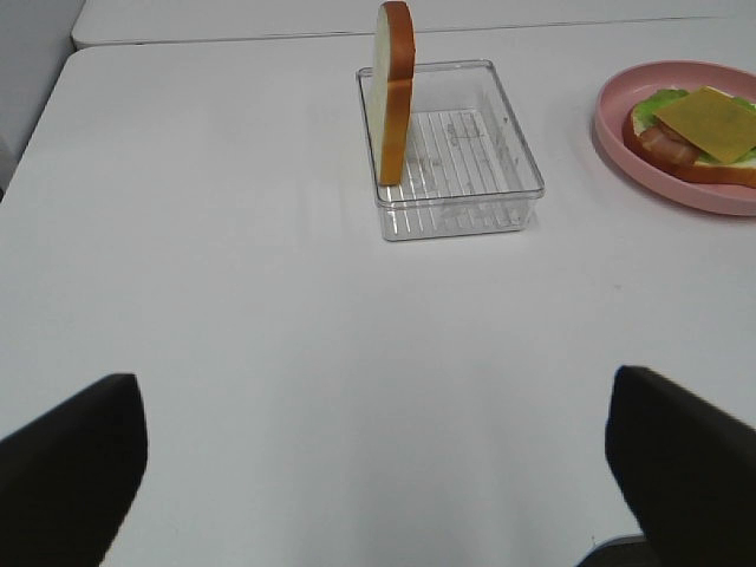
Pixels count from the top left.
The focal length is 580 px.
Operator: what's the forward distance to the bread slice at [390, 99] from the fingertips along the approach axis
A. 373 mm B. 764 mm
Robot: A.
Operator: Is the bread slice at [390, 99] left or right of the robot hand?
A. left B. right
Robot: B.
